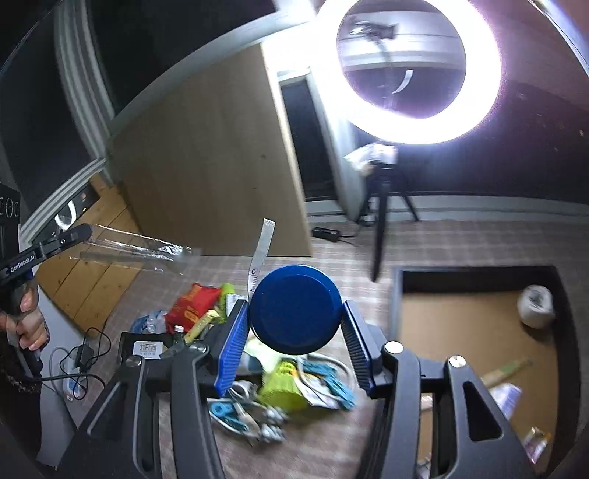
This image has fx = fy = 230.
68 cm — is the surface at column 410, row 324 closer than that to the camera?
Yes.

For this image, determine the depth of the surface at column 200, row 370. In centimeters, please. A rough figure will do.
7

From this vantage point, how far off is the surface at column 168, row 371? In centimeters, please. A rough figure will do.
7

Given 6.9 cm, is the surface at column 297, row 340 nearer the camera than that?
No.

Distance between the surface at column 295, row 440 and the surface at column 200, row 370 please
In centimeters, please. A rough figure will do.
24

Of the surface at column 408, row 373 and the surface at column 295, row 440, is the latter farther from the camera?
Yes.

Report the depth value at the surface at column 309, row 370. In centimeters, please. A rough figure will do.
26

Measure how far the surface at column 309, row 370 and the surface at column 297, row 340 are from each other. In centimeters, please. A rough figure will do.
19

